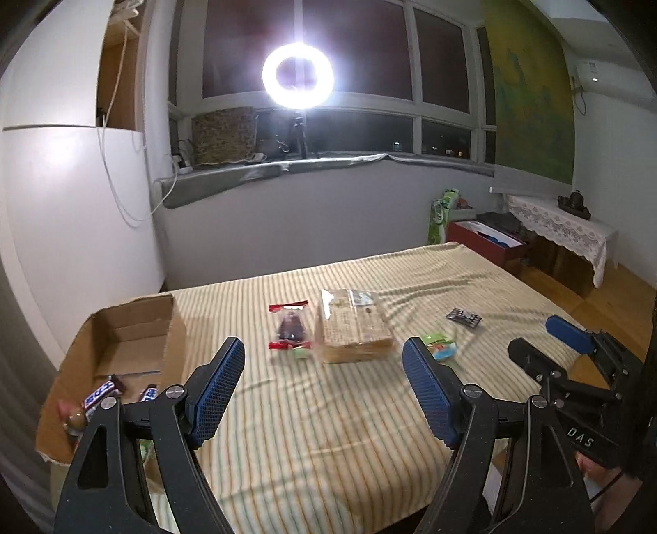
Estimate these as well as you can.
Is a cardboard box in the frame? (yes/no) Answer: yes
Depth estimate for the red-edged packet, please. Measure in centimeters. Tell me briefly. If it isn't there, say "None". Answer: The camera is 30.7 centimeters from the red-edged packet.
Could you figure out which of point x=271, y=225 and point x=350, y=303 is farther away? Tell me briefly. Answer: Looks like point x=271, y=225.
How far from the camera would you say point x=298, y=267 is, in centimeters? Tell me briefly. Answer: The depth is 94.3 centimeters.
